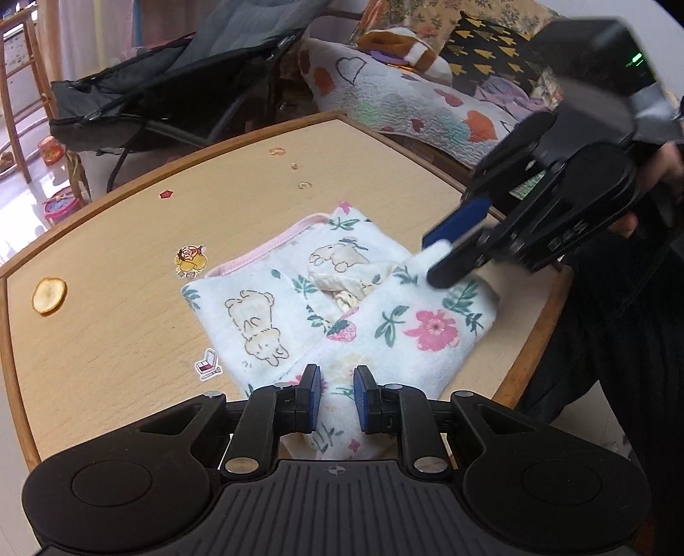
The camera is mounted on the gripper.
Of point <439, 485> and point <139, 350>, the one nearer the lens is point <439, 485>.
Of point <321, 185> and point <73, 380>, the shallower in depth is point <73, 380>.
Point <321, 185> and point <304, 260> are 11.8 centimetres apart.
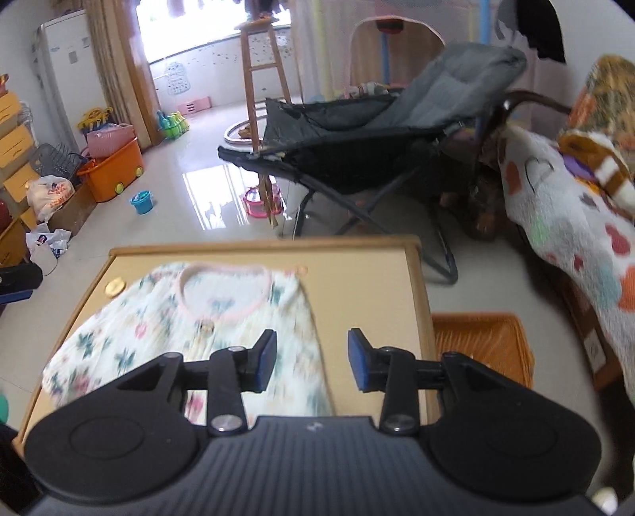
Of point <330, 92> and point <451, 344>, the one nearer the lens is point <451, 344>.
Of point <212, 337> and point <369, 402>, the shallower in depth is point <369, 402>.
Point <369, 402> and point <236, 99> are 430.3 centimetres apart.
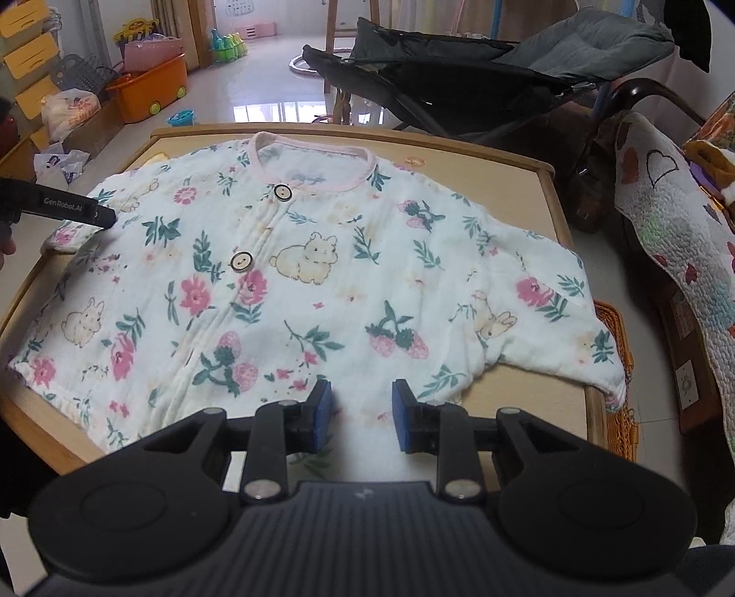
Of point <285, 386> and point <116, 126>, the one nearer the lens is point <285, 386>.
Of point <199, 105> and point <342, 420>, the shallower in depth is point <342, 420>.
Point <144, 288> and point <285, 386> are 12.6 centimetres apart.
